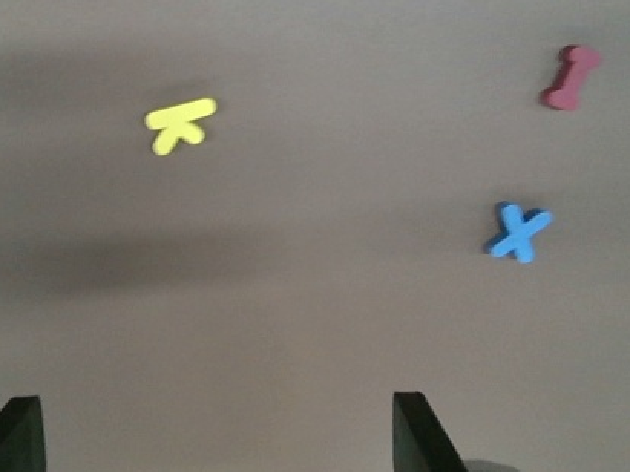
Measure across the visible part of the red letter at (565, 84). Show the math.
True span ≈ 3.4 cm
Edge pixels: (553, 110), (585, 46)
Span in the image = √((585 − 553)² + (110 − 46)²) = 72 px
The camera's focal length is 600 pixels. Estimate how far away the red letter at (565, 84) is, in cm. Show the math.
Depth = focal length × true span / span in the image = 600 × 3.4 / 72 = 28.3 cm
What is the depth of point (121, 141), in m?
0.295
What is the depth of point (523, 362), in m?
0.360
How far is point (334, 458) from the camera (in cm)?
37.0
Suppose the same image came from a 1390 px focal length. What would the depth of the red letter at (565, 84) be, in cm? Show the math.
Depth = focal length × true span / span in the image = 1390 × 3.4 / 72 = 65.6 cm
